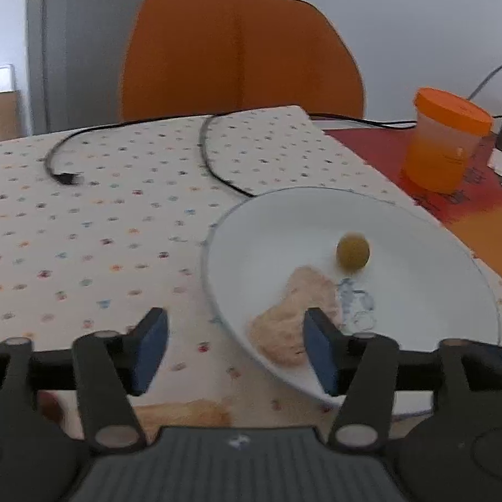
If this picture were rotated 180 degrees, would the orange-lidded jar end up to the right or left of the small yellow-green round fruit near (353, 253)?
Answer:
Left
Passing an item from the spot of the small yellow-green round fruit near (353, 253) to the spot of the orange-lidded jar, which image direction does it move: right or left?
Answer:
Right
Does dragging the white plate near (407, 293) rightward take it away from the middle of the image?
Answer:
Yes
